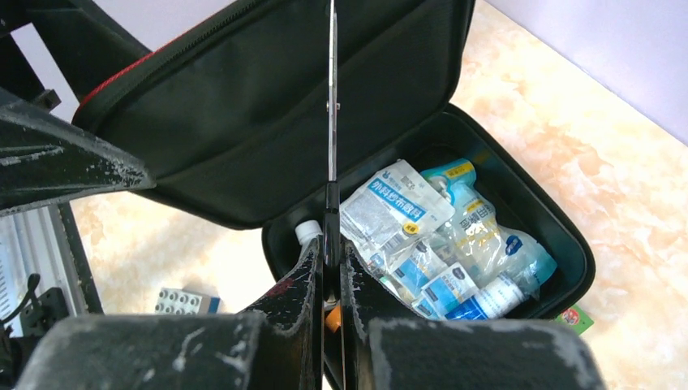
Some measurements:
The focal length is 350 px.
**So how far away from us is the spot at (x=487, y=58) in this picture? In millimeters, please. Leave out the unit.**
461

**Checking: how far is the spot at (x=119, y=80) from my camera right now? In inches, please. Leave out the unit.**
6.5

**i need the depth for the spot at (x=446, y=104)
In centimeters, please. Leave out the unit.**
35.3

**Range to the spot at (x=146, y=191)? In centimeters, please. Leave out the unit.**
21.7

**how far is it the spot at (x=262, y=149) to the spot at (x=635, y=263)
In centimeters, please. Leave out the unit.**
38.0

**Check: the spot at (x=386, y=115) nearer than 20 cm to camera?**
No.

